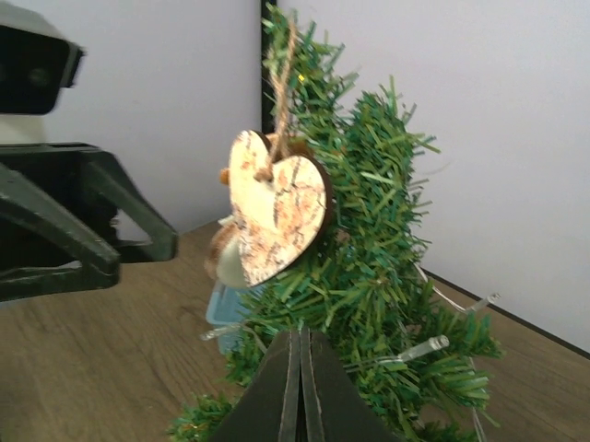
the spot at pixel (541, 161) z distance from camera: 561 mm.
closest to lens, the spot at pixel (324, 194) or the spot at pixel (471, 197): The spot at pixel (324, 194).
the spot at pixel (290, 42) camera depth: 153 mm.
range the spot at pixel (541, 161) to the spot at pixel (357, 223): 541 mm.
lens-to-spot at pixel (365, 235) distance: 166 mm.
